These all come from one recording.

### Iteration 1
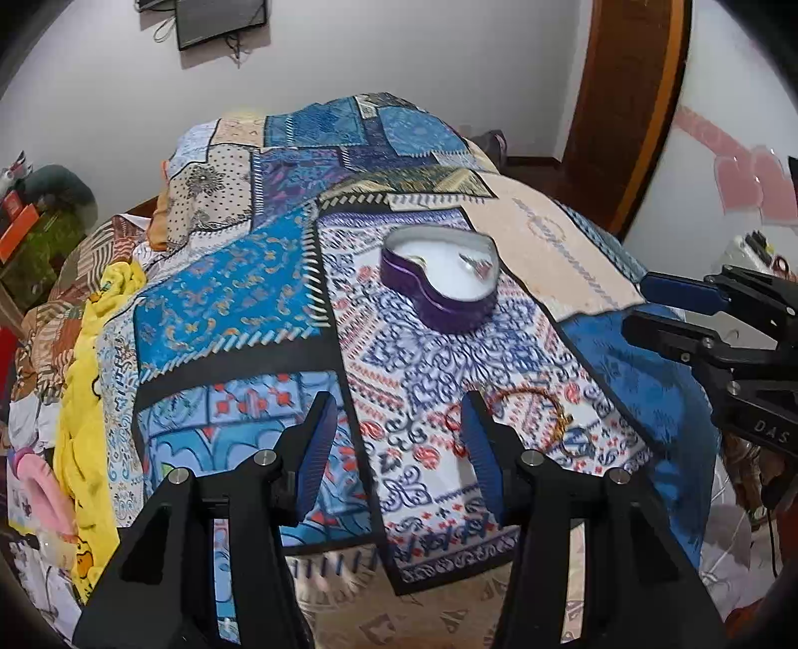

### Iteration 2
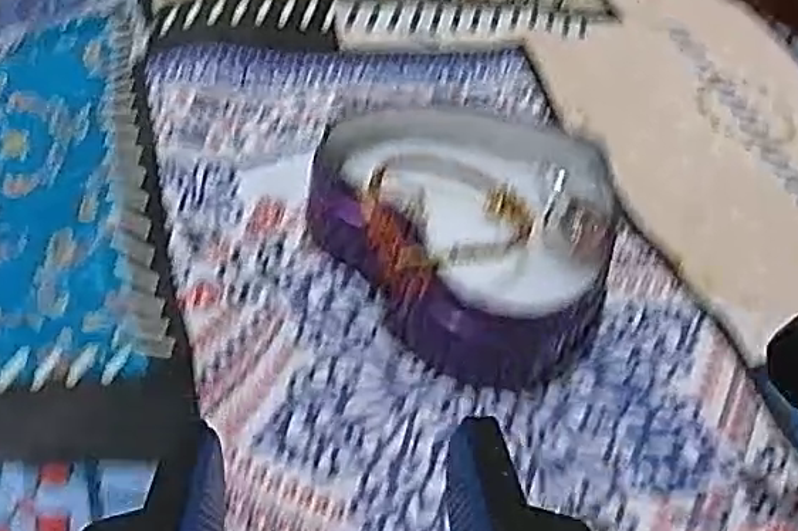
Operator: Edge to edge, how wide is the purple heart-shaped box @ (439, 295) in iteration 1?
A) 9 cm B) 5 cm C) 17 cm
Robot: A
